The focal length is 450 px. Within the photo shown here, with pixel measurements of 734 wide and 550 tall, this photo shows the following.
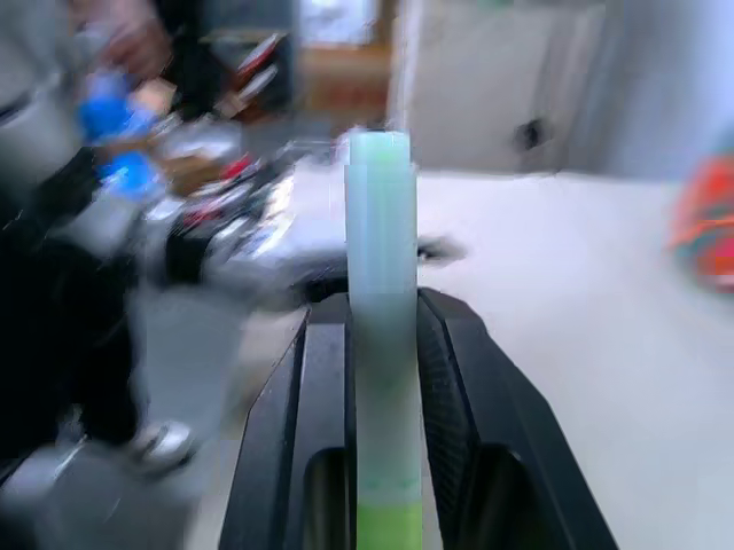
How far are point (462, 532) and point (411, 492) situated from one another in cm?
4.3

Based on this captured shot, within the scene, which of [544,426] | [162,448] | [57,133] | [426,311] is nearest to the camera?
[544,426]

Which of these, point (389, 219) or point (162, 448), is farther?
point (162, 448)

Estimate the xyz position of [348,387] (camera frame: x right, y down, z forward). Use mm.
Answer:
(-2, 16, 65)

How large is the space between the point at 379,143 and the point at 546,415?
0.058 m

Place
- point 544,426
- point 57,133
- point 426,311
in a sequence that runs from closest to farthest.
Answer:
point 544,426, point 426,311, point 57,133

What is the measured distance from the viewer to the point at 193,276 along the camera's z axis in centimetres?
32.7

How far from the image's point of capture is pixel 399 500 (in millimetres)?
106

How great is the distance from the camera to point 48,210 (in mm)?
266

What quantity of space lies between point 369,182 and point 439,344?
3.5 cm

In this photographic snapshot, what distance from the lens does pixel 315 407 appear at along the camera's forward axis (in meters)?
0.062

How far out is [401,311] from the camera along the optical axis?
0.307 ft

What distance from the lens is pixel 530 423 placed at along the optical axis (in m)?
0.062

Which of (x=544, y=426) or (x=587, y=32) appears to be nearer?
(x=544, y=426)

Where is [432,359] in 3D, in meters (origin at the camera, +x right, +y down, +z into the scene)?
(0.012, 0.015, 0.078)

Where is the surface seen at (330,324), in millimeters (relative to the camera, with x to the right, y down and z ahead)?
(-5, 9, 80)

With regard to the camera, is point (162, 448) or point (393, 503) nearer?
point (393, 503)

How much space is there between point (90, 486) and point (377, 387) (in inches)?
14.70

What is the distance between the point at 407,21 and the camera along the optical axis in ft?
2.985

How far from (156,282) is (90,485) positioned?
0.585ft

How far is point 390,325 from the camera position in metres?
0.094

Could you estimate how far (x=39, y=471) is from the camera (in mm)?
323

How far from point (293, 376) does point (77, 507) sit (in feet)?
1.222
